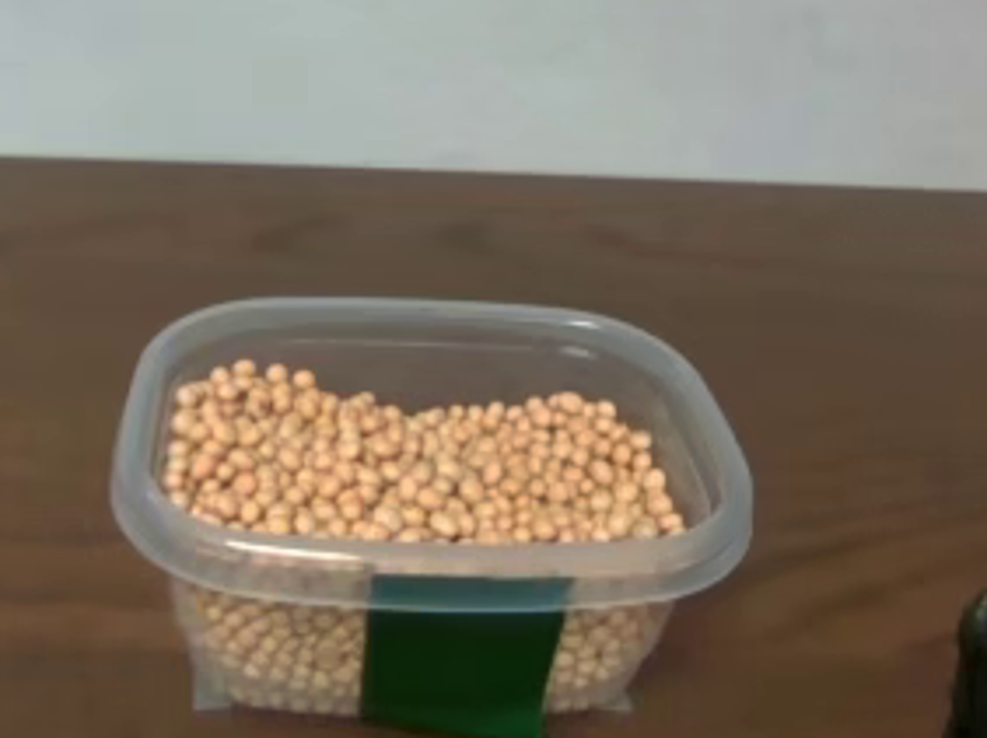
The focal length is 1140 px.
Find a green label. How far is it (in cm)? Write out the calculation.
Position in the image: (453, 662)
Edge pixels: (369, 640), (550, 662)
Span in the image = √((550 − 369)² + (662 − 640)²) = 182 px
Actual span ≈ 4.5 cm
Depth = focal length × actual span ÷ span in the image = 1140 × 4.5 ÷ 182 = 28.2 cm
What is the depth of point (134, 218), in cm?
55.7
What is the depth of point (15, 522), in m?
0.366
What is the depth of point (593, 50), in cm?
59.5
